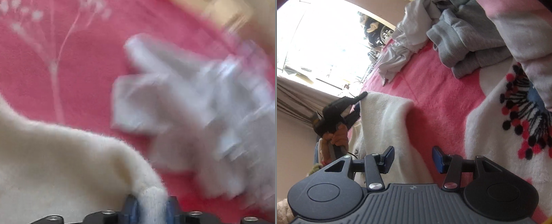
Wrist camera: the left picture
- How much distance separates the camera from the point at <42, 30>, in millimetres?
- That's 217 millimetres.
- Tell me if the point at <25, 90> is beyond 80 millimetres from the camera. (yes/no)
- Yes.
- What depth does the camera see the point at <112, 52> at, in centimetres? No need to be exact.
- It's roughly 27 centimetres from the lens.
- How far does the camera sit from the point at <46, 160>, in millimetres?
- 141 millimetres from the camera.
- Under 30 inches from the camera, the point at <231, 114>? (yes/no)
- Yes.
